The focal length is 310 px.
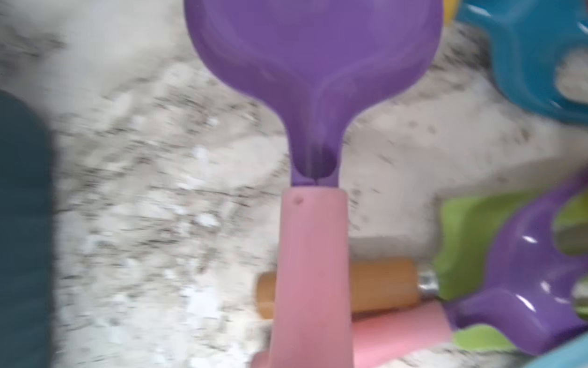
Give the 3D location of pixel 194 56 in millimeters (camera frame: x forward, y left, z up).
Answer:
(197, 60, 70)

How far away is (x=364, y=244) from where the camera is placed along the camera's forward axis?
0.168 metres

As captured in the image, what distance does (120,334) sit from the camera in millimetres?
193

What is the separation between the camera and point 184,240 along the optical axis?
0.621 ft

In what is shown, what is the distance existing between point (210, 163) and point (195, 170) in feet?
0.033

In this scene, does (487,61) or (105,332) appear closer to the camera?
(487,61)

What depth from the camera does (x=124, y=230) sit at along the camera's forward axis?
0.650 feet

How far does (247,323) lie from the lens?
6.96 inches

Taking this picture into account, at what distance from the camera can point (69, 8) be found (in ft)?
0.717

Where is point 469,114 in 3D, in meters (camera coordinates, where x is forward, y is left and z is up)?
(0.163, -0.090, 0.032)

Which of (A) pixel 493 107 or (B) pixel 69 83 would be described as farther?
(B) pixel 69 83

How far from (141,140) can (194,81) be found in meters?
0.047

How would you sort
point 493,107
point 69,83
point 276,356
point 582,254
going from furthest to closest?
1. point 69,83
2. point 493,107
3. point 582,254
4. point 276,356

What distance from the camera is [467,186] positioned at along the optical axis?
16.0 cm

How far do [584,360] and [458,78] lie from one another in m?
0.138

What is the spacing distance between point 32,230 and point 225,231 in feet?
0.388

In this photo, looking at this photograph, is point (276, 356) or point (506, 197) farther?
point (506, 197)

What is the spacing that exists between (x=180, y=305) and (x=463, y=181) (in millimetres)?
173

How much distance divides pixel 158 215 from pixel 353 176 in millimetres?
120

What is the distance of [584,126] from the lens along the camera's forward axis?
15.2 centimetres

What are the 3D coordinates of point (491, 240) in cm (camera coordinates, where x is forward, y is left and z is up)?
(14.3, -9.2, -2.5)

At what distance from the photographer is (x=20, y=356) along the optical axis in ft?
0.579

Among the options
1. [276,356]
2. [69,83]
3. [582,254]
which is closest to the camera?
[276,356]
